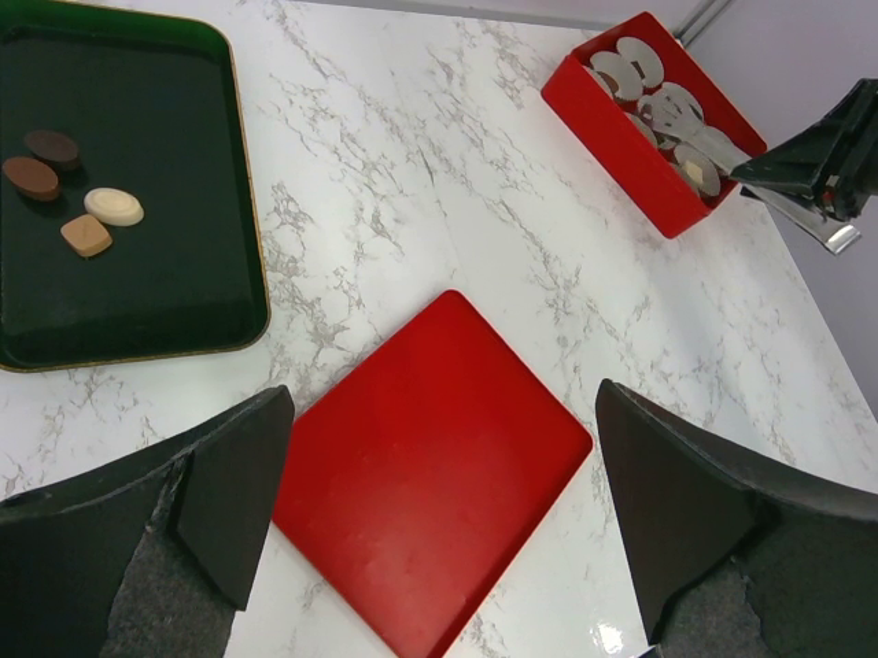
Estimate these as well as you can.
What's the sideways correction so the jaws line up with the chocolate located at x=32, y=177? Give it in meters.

0.295m left, roughly.

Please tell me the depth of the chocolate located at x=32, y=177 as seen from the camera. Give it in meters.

Maybe 0.380m.

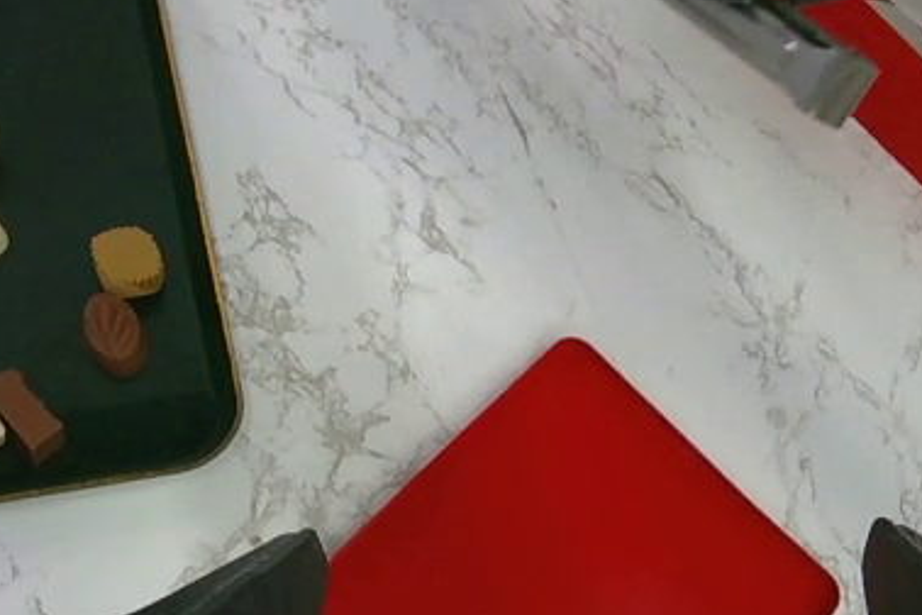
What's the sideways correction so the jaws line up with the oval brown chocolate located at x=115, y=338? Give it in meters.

0.205m left, roughly.

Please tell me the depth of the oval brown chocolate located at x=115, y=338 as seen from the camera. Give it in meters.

Maybe 0.407m.

